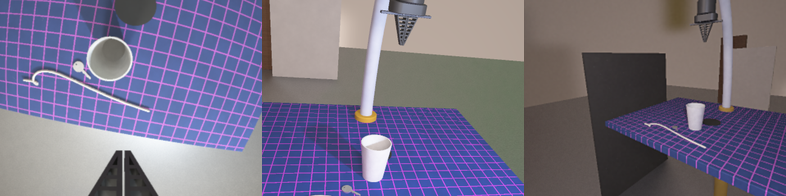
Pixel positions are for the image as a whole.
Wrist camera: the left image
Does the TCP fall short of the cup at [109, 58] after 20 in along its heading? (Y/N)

N.

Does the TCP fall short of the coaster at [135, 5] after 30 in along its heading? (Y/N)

N.

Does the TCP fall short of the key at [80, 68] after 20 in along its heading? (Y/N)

N.

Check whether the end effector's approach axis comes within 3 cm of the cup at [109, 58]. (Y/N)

N.

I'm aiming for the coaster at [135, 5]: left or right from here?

Right, that's it.

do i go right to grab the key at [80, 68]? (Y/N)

N.

